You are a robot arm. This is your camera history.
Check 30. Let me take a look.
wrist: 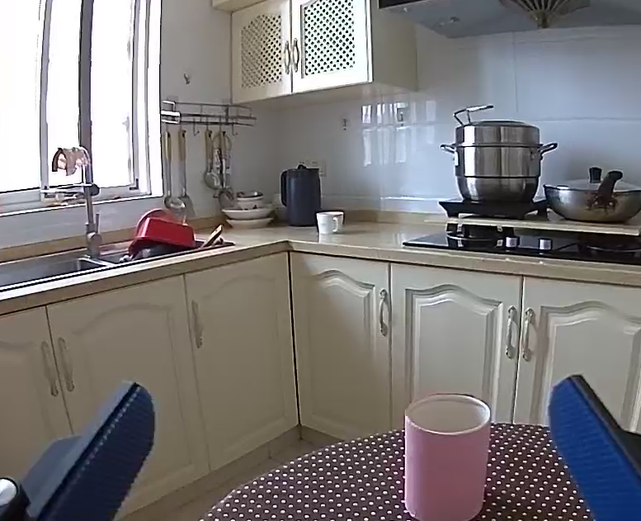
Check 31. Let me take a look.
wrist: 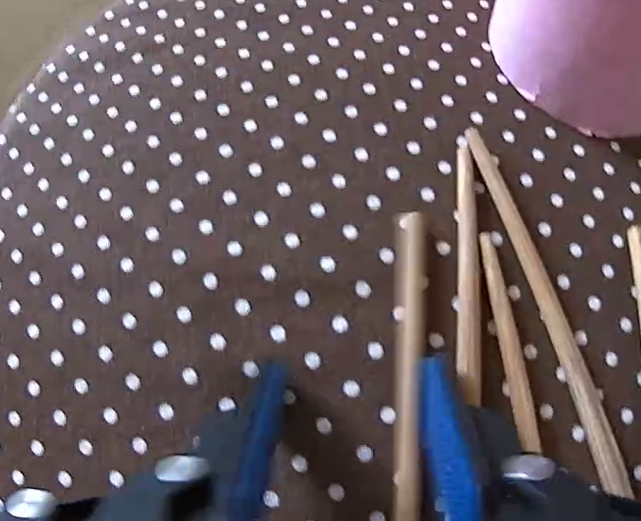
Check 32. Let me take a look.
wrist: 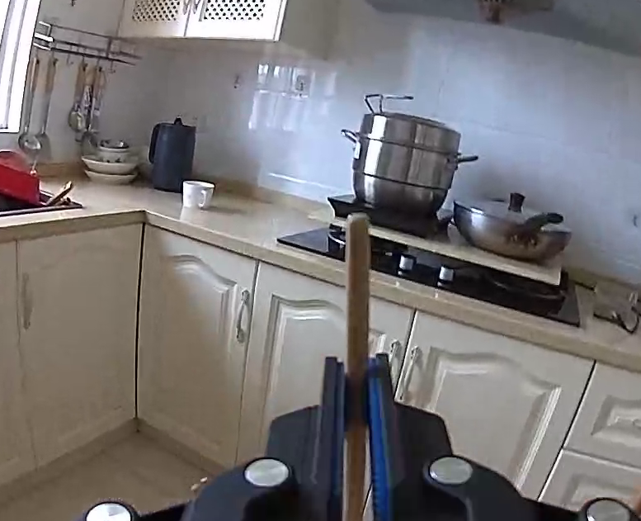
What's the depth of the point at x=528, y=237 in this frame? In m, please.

1.19 m

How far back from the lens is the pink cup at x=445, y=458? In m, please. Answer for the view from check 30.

0.49 m

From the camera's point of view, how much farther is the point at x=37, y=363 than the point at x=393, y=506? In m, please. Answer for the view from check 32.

1.24 m

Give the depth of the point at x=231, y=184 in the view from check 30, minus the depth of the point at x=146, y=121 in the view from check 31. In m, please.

2.35 m

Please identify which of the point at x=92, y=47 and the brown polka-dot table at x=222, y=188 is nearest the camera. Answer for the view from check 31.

The brown polka-dot table at x=222, y=188

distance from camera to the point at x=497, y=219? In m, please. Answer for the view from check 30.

1.52 m

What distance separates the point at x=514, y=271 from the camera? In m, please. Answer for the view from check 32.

1.17 m

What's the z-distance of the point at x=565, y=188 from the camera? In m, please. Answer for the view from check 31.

0.17 m

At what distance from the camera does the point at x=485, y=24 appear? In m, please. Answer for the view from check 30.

1.73 m

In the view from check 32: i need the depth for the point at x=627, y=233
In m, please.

1.48 m

